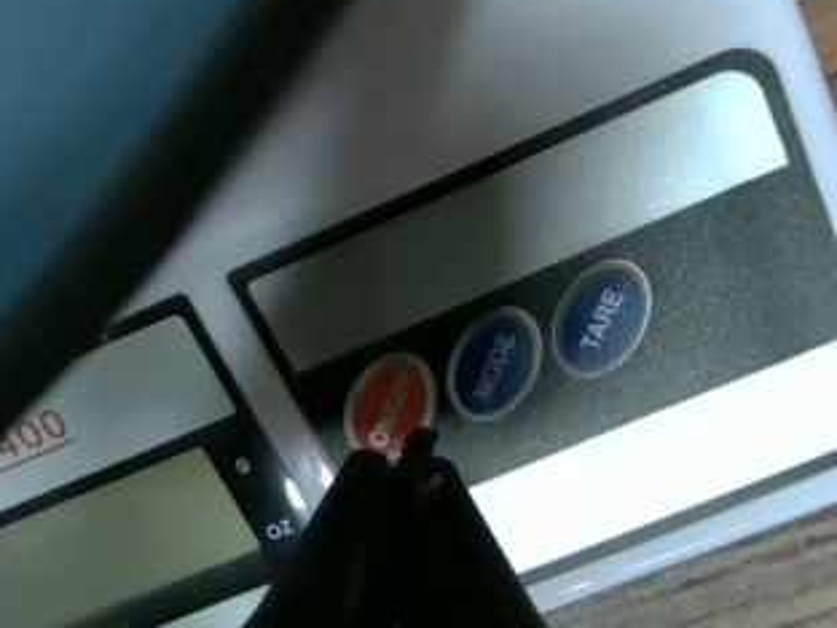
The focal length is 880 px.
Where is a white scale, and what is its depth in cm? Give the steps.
Position in the image: (529, 250)
Opposite edges: (234, 169), (703, 549)
Apparent span = √((703 − 234)² + (549 − 169)²) = 604 px
Physical span ≈ 7.8 cm
Distance = focal length × physical span / apparent span = 880 × 7.8 / 604 = 11.4 cm
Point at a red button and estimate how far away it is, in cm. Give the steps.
Position in the image: (393, 398)
Opposite edges: (351, 442), (429, 365)
Apparent span = √((429 − 351)² + (442 − 365)²) = 110 px
Physical span ≈ 1.4 cm
Distance = focal length × physical span / apparent span = 880 × 1.4 / 110 = 11.2 cm
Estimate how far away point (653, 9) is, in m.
0.10
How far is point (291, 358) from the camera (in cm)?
10.9
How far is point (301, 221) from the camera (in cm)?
10.4
